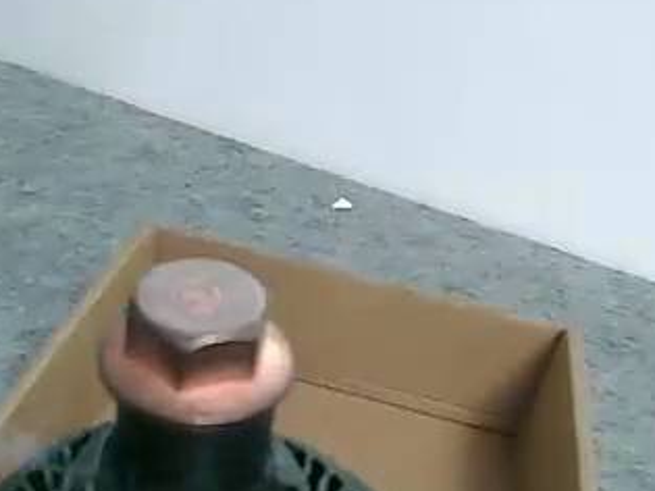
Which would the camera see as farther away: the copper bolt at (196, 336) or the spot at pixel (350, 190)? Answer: The spot at pixel (350, 190).
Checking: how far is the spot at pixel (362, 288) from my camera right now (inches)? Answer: Around 12.7 inches.
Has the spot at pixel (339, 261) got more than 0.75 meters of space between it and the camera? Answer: No.
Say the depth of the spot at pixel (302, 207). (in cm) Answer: Around 46.9 centimeters.
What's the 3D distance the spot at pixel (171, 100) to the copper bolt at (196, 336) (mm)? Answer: Around 445 millimeters.
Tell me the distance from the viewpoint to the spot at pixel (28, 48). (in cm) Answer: Around 55.0 centimeters.
